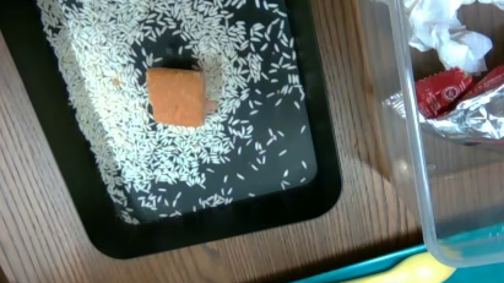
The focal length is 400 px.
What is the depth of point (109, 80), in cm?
28.8
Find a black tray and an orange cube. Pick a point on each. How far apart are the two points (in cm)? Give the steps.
Black tray: at (122, 239), depth ≈ 31.6 cm
Orange cube: at (177, 85), depth ≈ 26.4 cm
Difference across the image ≈ 12.0 cm
Depth difference = 31.6 - 26.4 = 5.2 cm
Straight-line distance = √(difference across the image² + depth difference²) = √(12.0² + 5.2²) = 13.1 cm
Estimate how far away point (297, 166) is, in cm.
30.6
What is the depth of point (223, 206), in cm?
31.9
